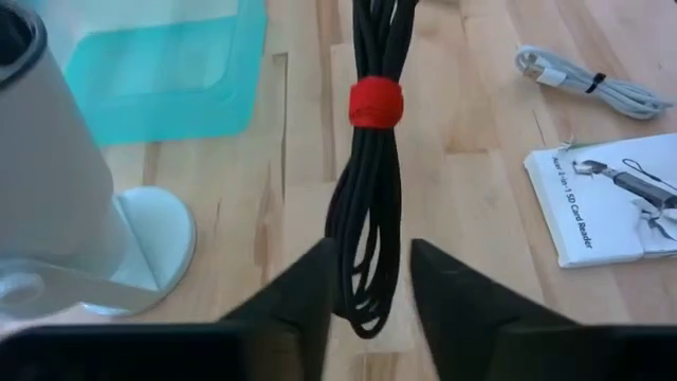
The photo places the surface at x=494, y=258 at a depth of 24.4cm.
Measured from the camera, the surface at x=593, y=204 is 24.2cm away.
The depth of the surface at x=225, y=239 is 27.2cm.
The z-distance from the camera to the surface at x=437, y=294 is 8.1cm.
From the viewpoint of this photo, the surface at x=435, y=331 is 8.4cm away.
